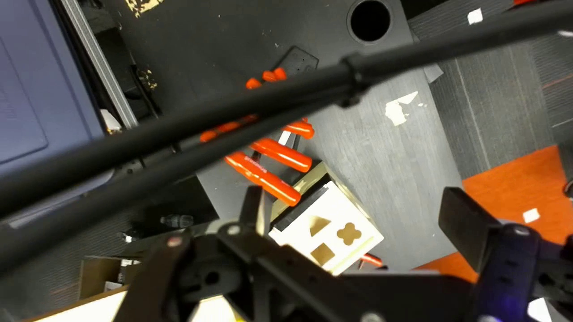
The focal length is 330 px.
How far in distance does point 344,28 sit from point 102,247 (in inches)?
60.62

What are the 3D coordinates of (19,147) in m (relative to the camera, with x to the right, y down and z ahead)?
(-0.443, -0.024, 0.540)

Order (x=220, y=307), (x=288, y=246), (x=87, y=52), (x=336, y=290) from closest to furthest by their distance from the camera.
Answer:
1. (x=336, y=290)
2. (x=288, y=246)
3. (x=87, y=52)
4. (x=220, y=307)

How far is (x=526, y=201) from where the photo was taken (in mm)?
1538

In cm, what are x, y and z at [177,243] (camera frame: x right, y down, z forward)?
(-3.6, 2.6, 10.6)

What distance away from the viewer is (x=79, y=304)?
73.6 centimetres

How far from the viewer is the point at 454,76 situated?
1.41 m

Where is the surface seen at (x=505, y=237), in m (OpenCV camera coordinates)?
(0.073, 0.026, 0.111)

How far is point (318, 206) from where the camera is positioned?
22.21 inches

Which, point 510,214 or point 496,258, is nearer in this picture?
point 496,258

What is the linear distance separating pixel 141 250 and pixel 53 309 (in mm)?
678

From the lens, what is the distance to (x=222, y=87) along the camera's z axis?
0.65 metres

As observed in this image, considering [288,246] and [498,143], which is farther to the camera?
[498,143]

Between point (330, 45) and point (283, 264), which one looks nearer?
point (283, 264)

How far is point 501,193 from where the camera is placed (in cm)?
153.6

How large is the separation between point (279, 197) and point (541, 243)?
0.878 ft

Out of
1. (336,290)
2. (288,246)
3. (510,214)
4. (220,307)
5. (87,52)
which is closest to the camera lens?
(336,290)

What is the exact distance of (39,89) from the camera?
1.711 ft

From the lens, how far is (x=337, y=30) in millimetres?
617

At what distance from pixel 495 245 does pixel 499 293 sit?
2.9cm

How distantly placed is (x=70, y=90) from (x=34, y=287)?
5.285ft

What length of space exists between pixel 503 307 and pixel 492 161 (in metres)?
1.67

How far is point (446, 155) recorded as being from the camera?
26.64 inches
